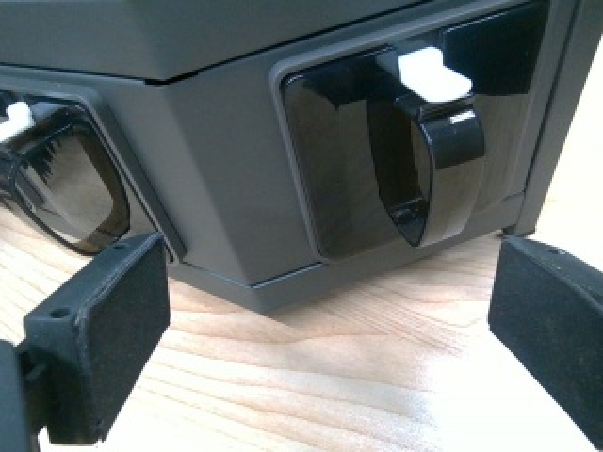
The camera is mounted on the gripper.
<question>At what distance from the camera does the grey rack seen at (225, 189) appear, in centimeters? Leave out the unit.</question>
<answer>13.2</answer>
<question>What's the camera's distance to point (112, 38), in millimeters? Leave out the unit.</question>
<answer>102</answer>
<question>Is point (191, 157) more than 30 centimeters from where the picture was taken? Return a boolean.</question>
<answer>false</answer>
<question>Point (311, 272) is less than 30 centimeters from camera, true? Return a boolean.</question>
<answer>true</answer>
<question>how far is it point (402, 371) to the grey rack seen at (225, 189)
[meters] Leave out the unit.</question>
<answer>0.109</answer>
